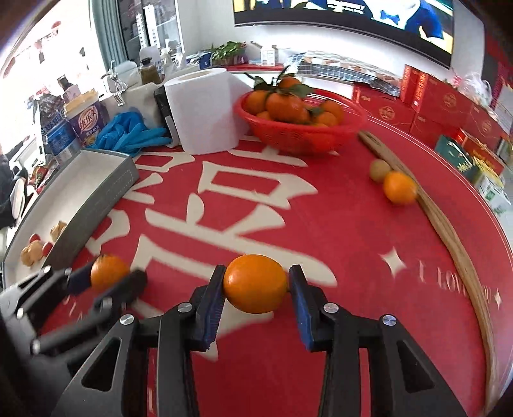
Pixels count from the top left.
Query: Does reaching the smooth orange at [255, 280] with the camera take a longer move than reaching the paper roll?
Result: No.
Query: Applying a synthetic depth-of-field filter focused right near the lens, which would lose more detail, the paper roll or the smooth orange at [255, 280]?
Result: The paper roll.
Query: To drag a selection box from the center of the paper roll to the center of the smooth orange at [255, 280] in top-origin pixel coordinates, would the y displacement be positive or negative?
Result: Positive.
